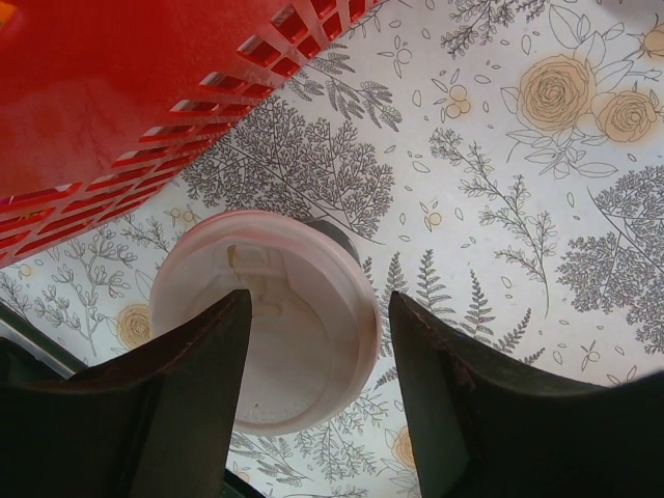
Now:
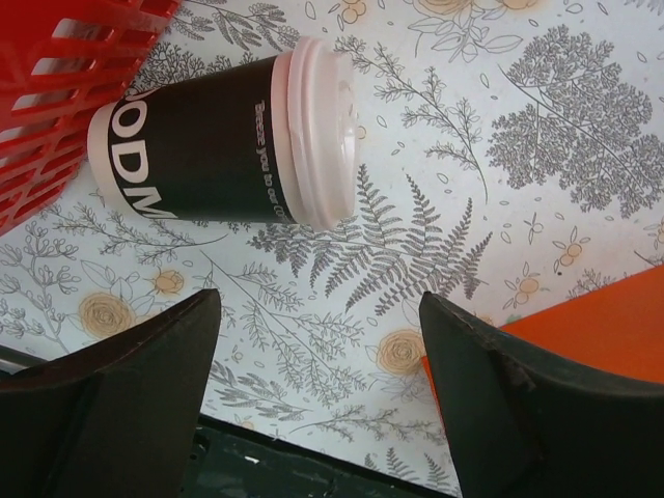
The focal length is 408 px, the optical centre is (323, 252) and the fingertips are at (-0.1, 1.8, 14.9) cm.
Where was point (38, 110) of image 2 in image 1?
[159, 139]
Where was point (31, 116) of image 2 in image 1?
[152, 143]
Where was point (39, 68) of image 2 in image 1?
[177, 107]
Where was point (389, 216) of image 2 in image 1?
[443, 305]
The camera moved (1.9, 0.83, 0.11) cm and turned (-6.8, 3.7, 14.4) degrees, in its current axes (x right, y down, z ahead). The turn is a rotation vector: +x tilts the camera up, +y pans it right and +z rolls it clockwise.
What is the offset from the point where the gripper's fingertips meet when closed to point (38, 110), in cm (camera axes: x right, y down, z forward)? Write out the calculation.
Match in image 1: (159, 139)
Lens distortion: small
Without the rotation = (159, 139) rotated by (6.8, -3.7, -14.4) degrees = (90, 133)
Shift in x = 90 − 38 = 52 px
Pixels from centre = 90 − 323 = -233 px
Depth = (focal length × move right − pixels from centre × move ahead) ÷ shift = (408 × 1.9 − (-233) × 0.11) ÷ 52 = (775.2 − (-25.63)) ÷ 52 = 800.83 ÷ 52 = 15.4 cm
Right of the camera ≈ -10.9 cm
Down from the camera ≈ -5.5 cm
From the fingertips = (right, down, depth) − fingertips = (-10.9, -5.5, 15.4) − (-0.1, 1.8, 14.9) = (-10.8, -7.3, 0.5) cm
Would the fingertips close on that exact spot? no
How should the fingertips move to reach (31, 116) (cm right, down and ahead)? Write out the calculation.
Match in image 1: (152, 143)
Lens distortion: small
Without the rotation = (152, 143) rotated by (6.8, -3.7, -14.4) degrees = (84, 139)
Shift in x = 84 − 31 = 53 px
Pixels from centre = 84 − 323 = -239 px
Depth = (focal length × move right − pixels from centre × move ahead) ÷ shift = (408 × 1.9 − (-239) × 0.11) ÷ 53 = (775.2 − (-26.29)) ÷ 53 = 801.49 ÷ 53 = 15.1 cm
Right of the camera ≈ -11.0 cm
Down from the camera ≈ -5.1 cm
From the fingertips = (right, down, depth) − fingertips = (-11.0, -5.1, 15.1) − (-0.1, 1.8, 14.9) = (-10.9, -6.9, 0.2) cm
Would the fingertips close on that exact spot? no
